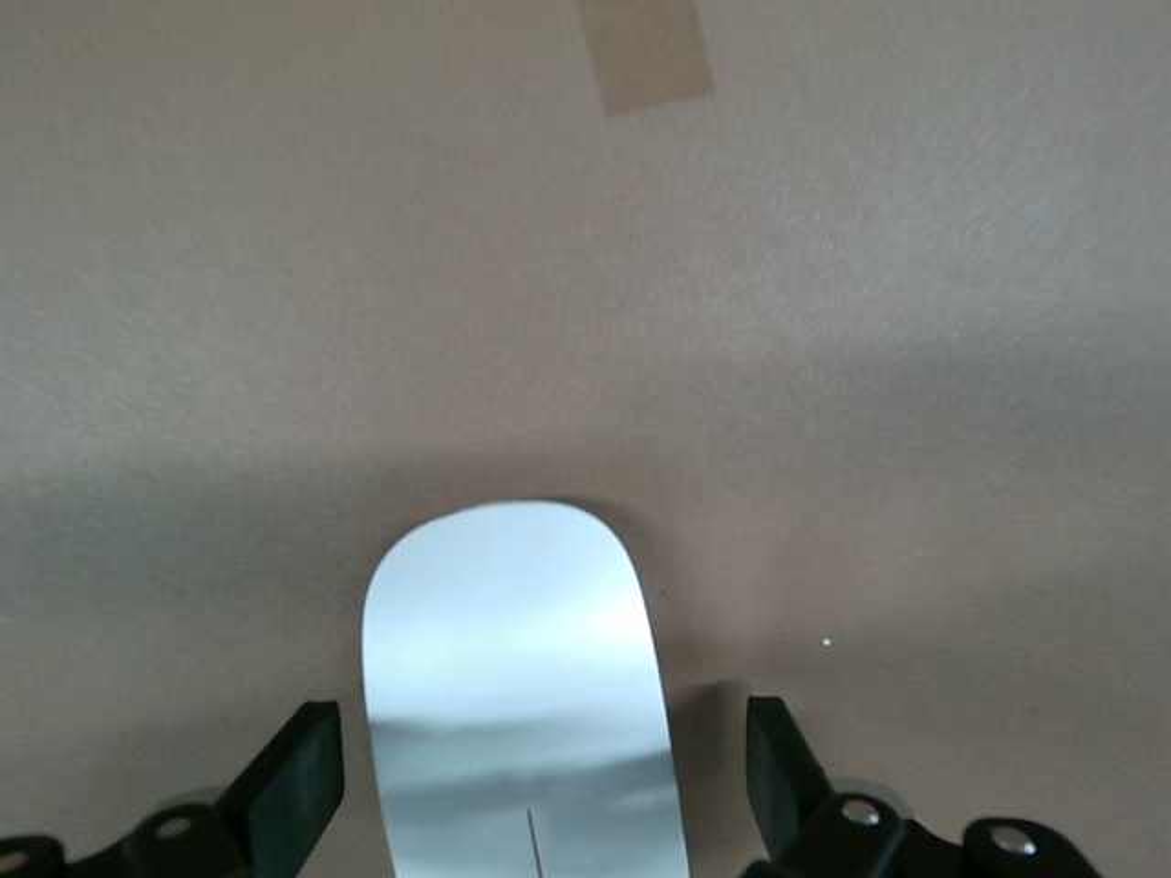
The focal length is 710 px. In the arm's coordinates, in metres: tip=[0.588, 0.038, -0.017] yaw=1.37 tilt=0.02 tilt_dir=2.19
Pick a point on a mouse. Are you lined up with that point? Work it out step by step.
Mouse: at (515, 694)
Spot straight below the gripper: (546, 714)
Gap right in the picture ≈ -0.005 m
Gap up in the picture ≈ 0.014 m
Picture right, in the arm's axes = (cos(yaw), sin(yaw)) = (cos(1.37), sin(1.37)) = (0.199, 0.980)
Picture up, in the arm's axes = (-sin(yaw), cos(yaw)) = (-0.980, 0.199)
Move = gap right × picture right + gap up × picture up = -0.005 × (0.199, 0.980) + 0.014 × (-0.980, 0.199) = (-0.015, -0.002) m
Goal = tip + move = (0.588, 0.038) + (-0.015, -0.002) = (0.573, 0.036) m
Distance to move = √((-0.015)² + (-0.002)²) = 0.015 m
Lined up (within 0.02 m)? 0.015 < 0.02, so yes
